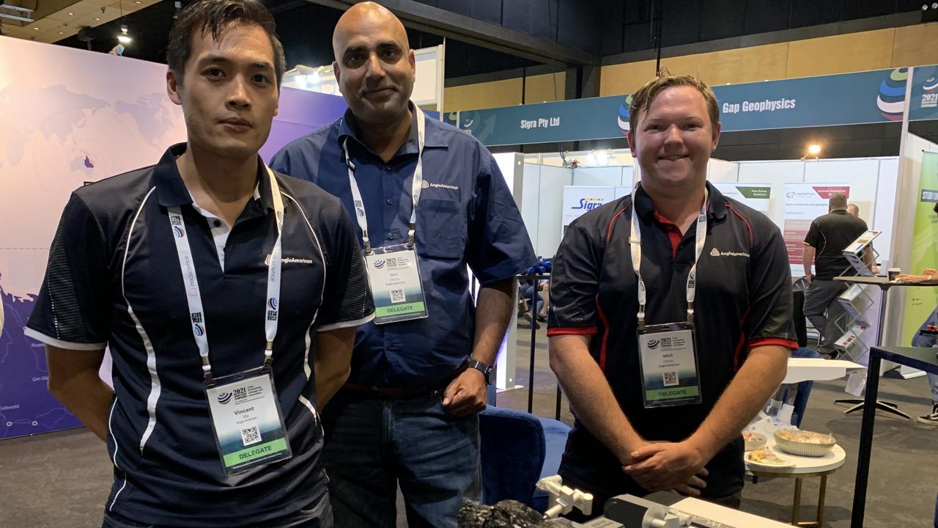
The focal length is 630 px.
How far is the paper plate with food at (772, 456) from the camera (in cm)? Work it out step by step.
Edge pixels: (745, 456), (794, 462)
Real size ≈ 21.9 cm
Size in the image = sqrt((794 - 745)^2 + (462 - 456)^2) = 49 px
Depth = focal length * real size / size in the image = 630 * 21.9 / 49 = 281.6 cm
